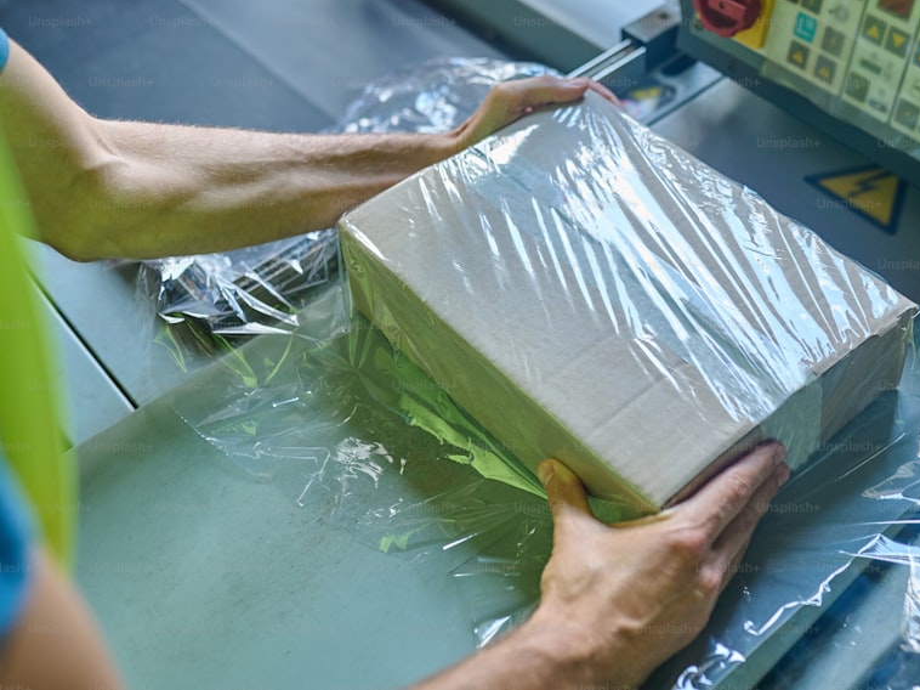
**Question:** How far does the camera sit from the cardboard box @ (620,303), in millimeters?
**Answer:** 910 millimeters.

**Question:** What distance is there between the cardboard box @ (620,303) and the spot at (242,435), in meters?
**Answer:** 0.254 meters.

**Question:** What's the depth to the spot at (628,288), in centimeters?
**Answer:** 91.7 centimeters.

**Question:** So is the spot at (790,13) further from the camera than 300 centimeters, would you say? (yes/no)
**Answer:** No.

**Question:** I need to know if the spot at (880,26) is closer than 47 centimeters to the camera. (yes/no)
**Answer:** No.

